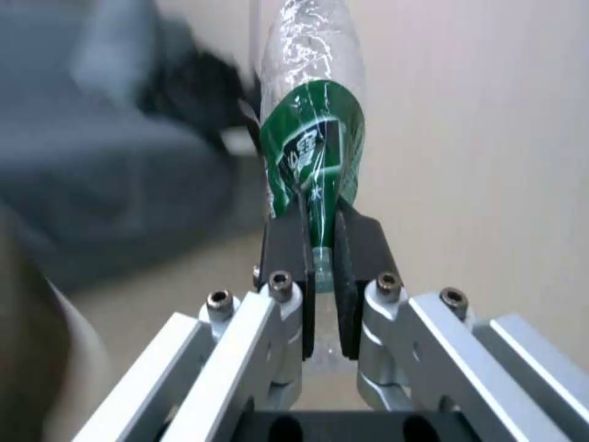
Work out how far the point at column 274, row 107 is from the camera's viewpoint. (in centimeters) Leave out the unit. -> 15.2
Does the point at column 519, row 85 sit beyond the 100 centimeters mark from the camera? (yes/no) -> No.
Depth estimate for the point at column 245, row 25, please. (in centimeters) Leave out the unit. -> 106.3
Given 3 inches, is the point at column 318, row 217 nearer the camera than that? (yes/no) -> No.
